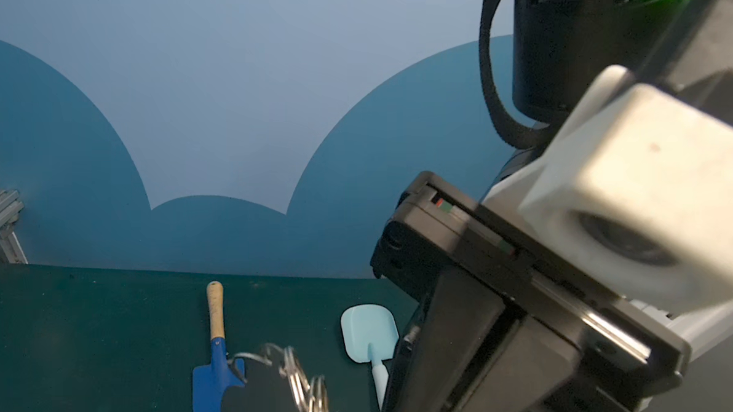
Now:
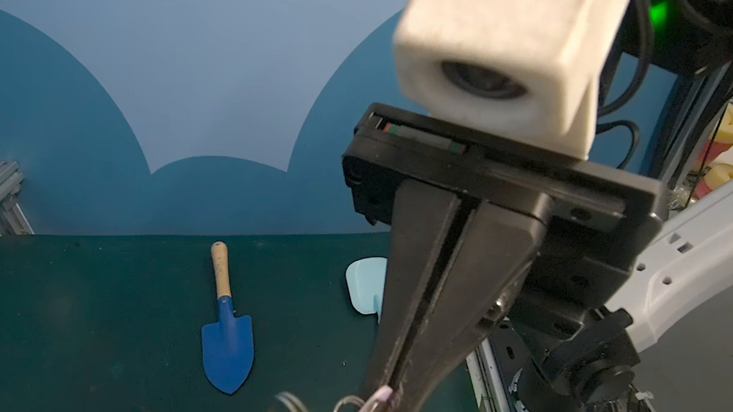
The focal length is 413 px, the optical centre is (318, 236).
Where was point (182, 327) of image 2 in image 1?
[173, 368]
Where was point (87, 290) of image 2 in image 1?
[78, 325]
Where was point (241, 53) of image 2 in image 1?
[248, 99]
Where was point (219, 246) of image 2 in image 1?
[215, 285]
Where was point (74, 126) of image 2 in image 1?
[78, 159]
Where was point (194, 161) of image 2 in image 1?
[194, 199]
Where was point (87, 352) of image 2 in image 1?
[74, 390]
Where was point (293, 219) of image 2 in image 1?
[290, 261]
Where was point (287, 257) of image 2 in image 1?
[282, 299]
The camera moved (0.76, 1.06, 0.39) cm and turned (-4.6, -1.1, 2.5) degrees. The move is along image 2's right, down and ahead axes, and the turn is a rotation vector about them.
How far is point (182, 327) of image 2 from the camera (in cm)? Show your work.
Same point in image 1: (173, 368)
Lens distortion: small, but non-square pixels can throw off triangulation
Depth by eye ≈ 51.2 cm
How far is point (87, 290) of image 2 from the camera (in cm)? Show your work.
Same point in image 1: (78, 325)
Lens distortion: small, but non-square pixels can throw off triangulation
Depth by eye ≈ 56.2 cm
